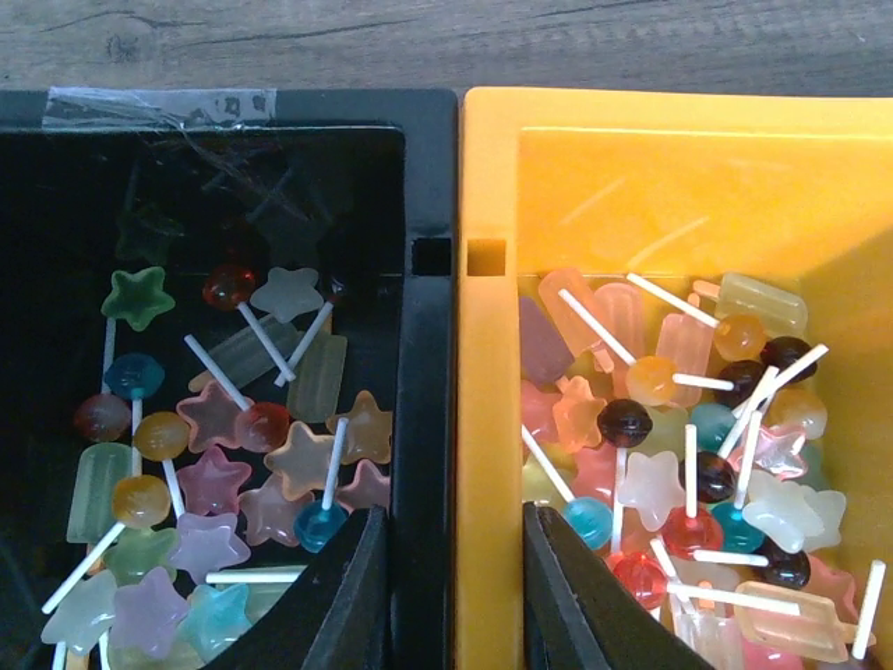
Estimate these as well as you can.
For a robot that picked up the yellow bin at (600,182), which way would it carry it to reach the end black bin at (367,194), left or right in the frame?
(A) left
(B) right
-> A
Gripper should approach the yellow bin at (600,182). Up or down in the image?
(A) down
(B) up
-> B
